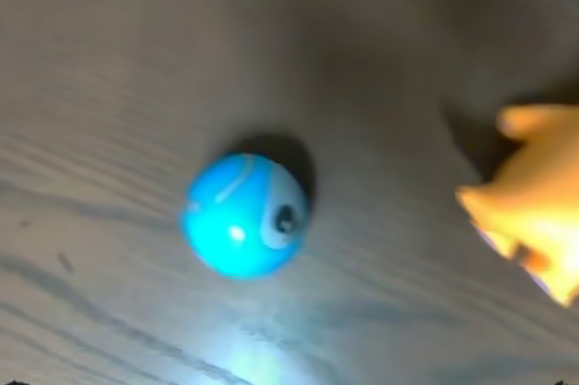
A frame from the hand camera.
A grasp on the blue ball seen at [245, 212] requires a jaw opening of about 55 millimetres.
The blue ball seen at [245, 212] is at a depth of 235 millimetres.
